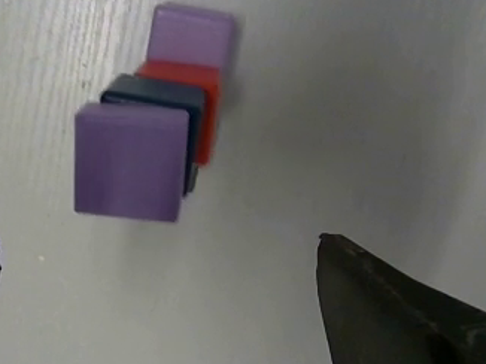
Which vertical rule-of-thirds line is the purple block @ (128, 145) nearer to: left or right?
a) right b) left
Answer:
b) left
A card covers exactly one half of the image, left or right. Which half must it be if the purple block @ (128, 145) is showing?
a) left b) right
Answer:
b) right
